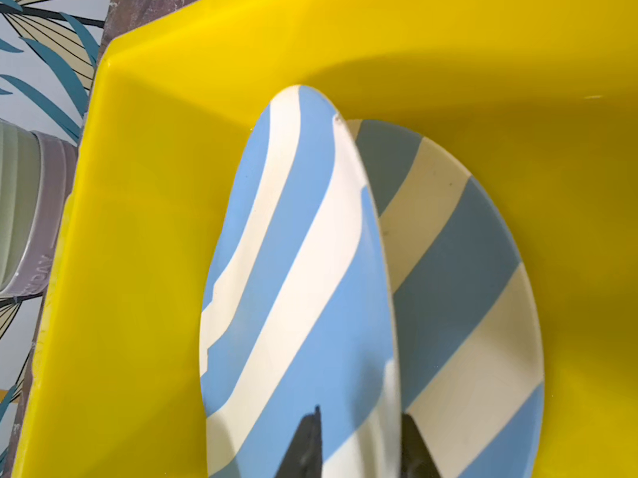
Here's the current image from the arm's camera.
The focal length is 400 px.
If the camera were level and pointing due north, would the blue-and-white striped plate at <470, 341> be toward the east or west?
Answer:
east
Would the blue-and-white striped plate at <470, 341> survive a crop that discards the right half of the image?
Answer:
no
